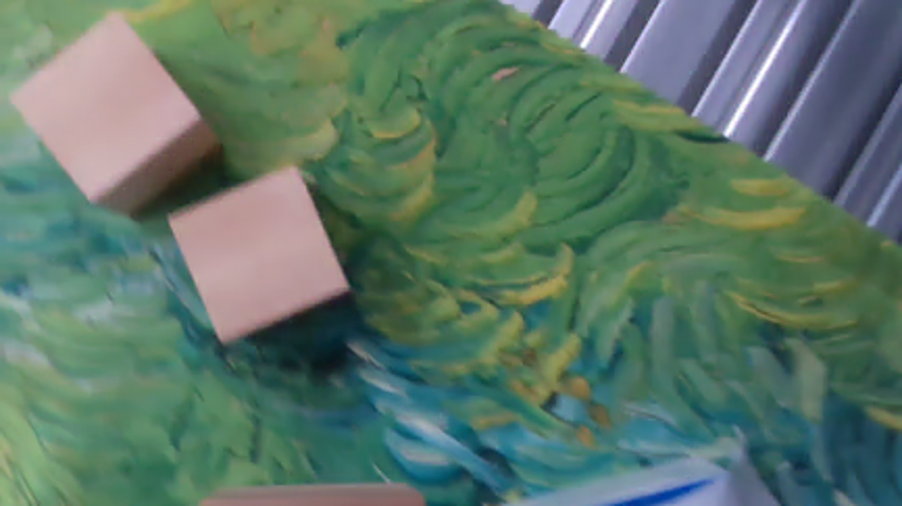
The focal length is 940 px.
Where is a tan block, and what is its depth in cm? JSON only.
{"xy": [107, 109], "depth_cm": 40.3}
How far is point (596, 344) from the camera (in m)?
0.45
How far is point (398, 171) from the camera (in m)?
0.46
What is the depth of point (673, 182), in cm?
44.9
